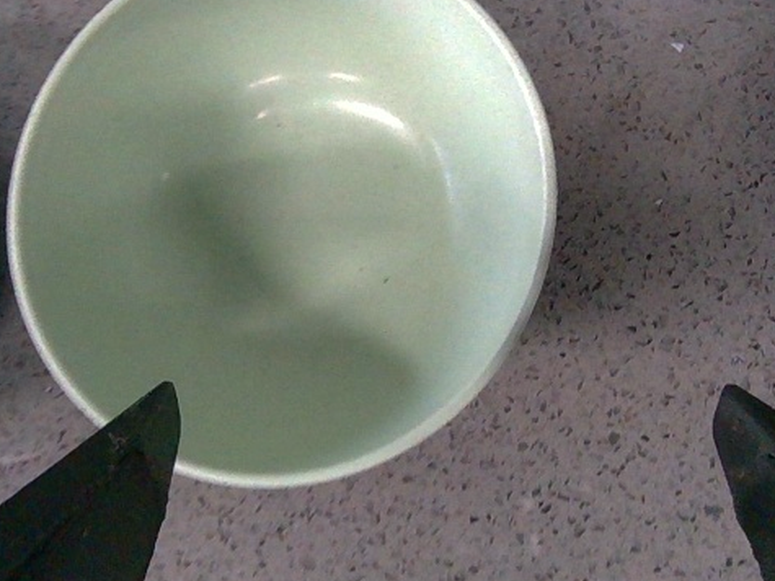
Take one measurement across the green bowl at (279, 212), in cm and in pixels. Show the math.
Physical size: about 12.8 cm
Edges: (54, 70), (512, 344)
Size in pixels = sqrt((512 - 54)^2 + (344 - 70)^2) = 534 px
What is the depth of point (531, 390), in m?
0.191
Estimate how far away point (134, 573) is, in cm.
8.6
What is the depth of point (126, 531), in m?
0.082
